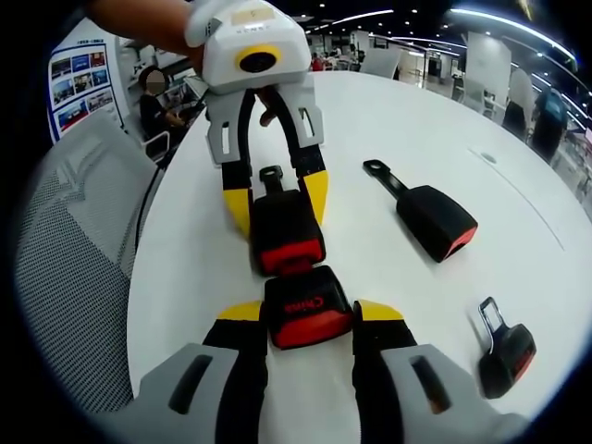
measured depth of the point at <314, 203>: 16.8 cm
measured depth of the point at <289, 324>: 9.5 cm
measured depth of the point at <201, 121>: 52.9 cm
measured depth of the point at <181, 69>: 239.1 cm
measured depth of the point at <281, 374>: 9.3 cm
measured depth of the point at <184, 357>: 4.8 cm
